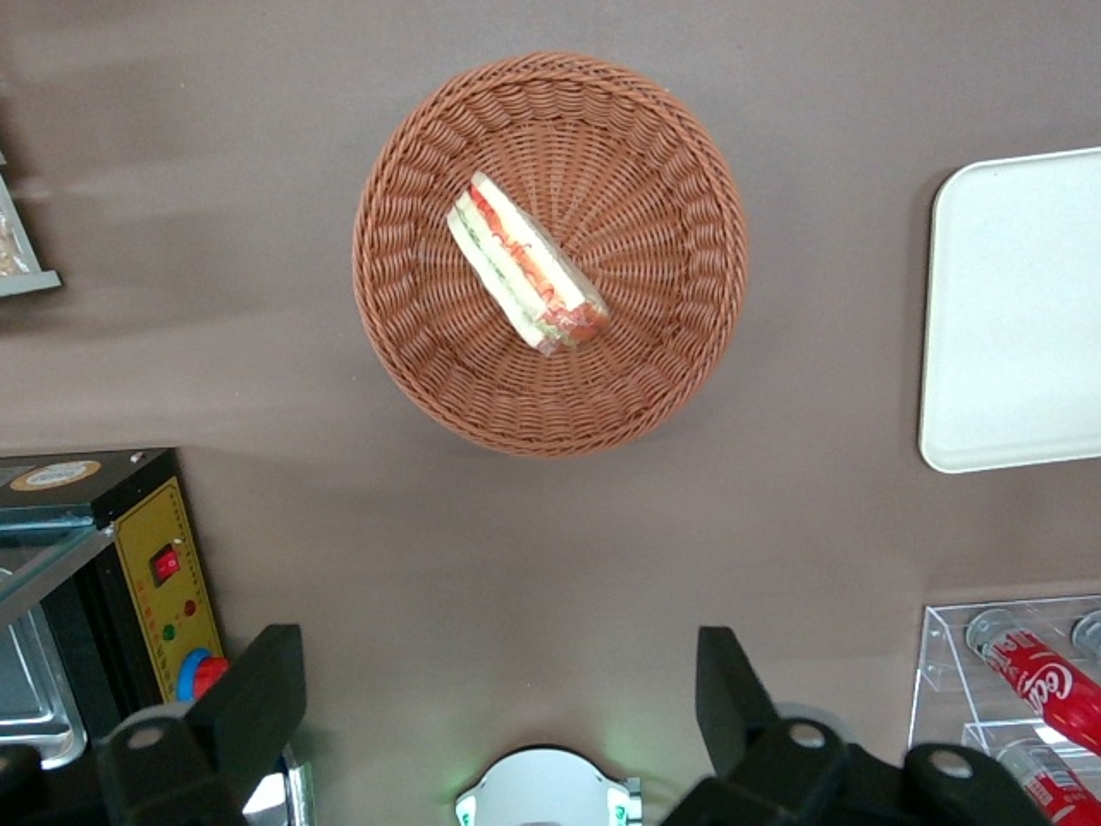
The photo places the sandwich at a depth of 45 cm.
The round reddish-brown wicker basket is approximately 29 cm in width.
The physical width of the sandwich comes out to 5 cm.
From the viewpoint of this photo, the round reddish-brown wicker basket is 54 cm away.
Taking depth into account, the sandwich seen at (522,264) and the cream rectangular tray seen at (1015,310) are 43 cm apart.
